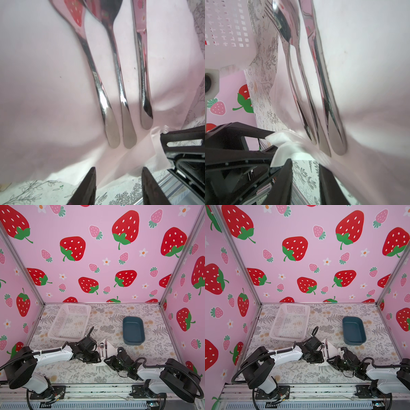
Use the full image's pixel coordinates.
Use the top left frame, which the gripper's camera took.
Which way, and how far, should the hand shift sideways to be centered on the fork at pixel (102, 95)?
1.4 cm to the left to line up with the fork at pixel (102, 95).
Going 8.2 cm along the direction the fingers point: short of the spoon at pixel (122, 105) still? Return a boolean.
false
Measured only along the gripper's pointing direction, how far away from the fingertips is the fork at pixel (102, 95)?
Around 3.2 cm to go.
